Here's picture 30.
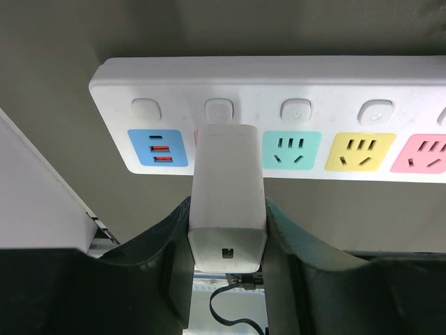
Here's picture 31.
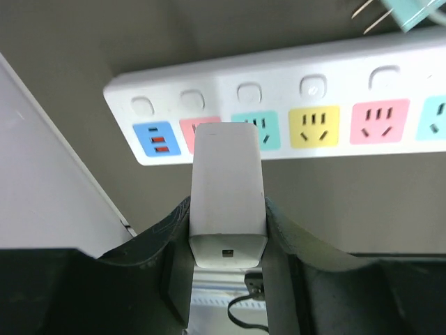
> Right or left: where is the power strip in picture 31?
right
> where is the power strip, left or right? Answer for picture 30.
right
